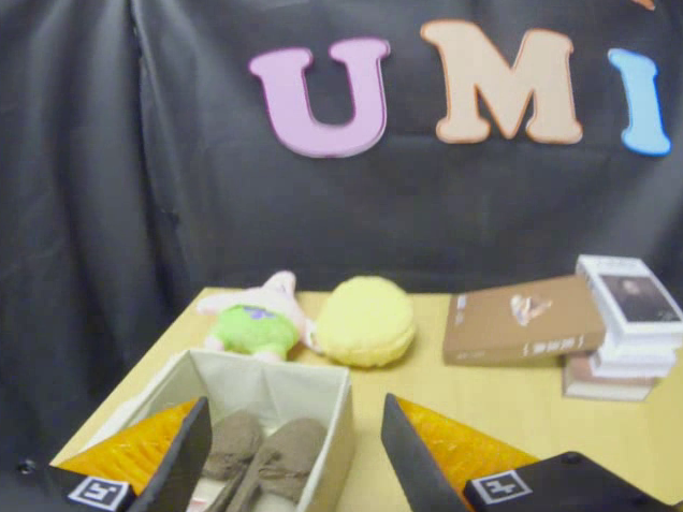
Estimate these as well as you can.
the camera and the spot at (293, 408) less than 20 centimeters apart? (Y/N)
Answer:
N
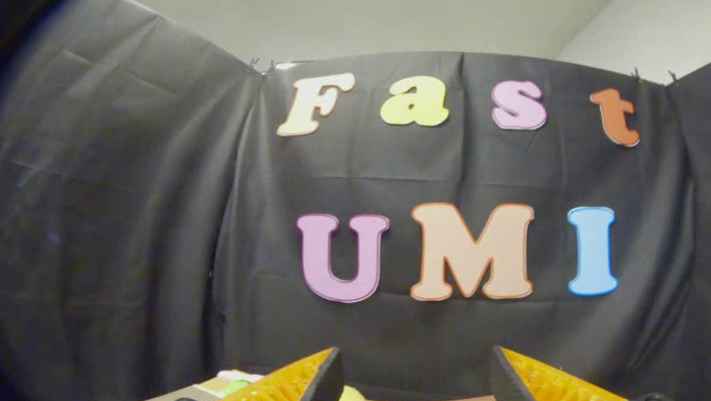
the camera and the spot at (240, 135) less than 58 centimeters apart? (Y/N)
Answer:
N
